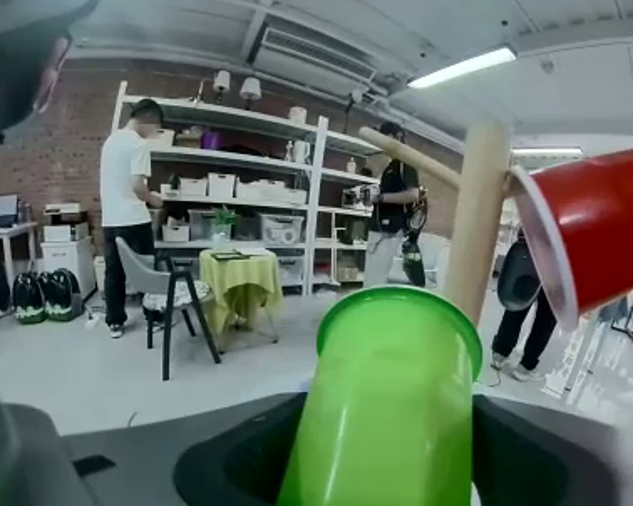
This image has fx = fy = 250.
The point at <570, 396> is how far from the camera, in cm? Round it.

110 centimetres

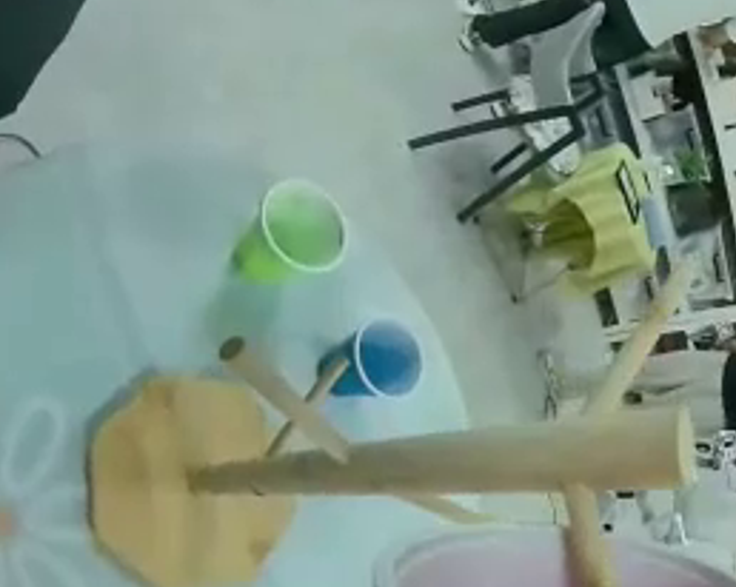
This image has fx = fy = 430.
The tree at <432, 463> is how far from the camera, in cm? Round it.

14 centimetres

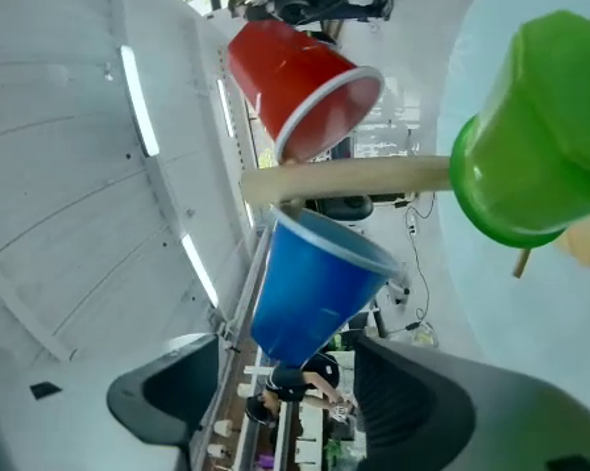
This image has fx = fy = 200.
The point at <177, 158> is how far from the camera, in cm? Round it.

269 centimetres

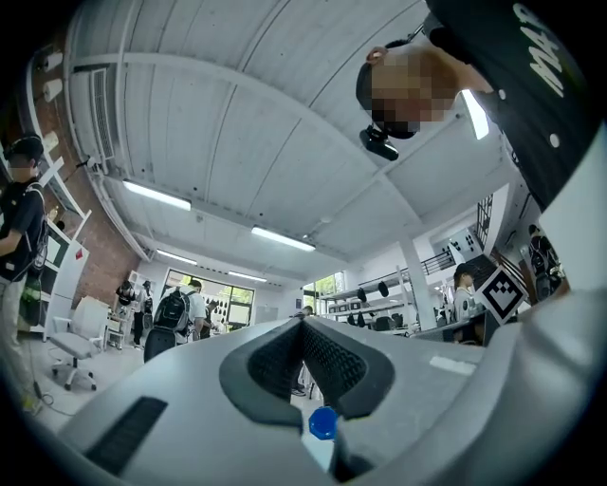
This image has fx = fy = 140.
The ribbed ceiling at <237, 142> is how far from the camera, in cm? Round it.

145 centimetres

